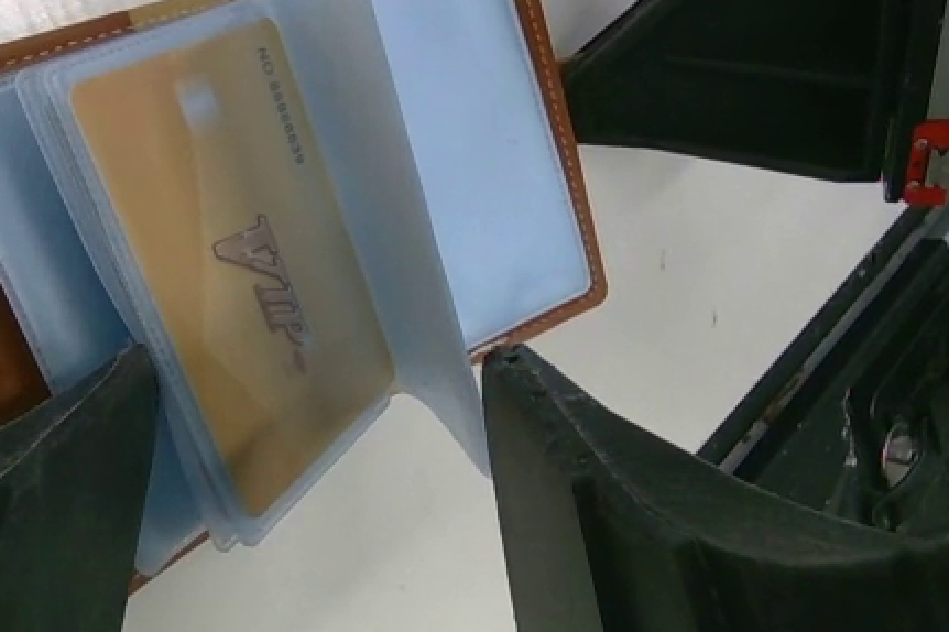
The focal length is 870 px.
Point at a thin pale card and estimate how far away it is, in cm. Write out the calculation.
Location: (197, 135)
Edge pixels: (170, 54), (312, 461)
Size in the image = √((312 − 170)² + (461 − 54)²) = 431 px
Physical size ≈ 8.1 cm
Distance = focal length × physical size ÷ size in the image = 870 × 8.1 ÷ 431 = 16.4 cm
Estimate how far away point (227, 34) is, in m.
0.160
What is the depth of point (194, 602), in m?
0.187
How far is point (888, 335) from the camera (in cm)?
36.8
